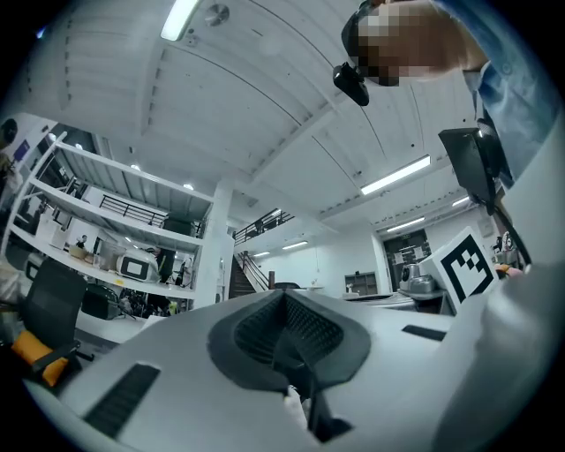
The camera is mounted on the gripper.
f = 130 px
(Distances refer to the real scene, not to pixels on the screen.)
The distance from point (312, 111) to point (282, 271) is 16.6 feet.
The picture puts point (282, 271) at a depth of 17.0 feet.
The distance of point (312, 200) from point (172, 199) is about 8.4 feet.
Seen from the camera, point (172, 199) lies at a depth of 3.7 feet.
